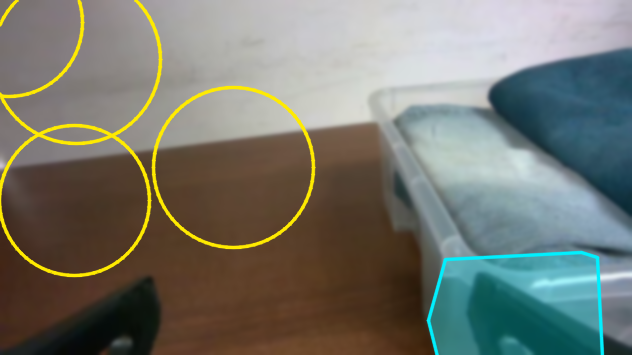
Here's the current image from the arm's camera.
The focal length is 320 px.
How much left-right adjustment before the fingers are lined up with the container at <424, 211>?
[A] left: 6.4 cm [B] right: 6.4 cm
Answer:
B
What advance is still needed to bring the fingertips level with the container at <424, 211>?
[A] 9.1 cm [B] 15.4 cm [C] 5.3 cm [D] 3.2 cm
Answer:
A
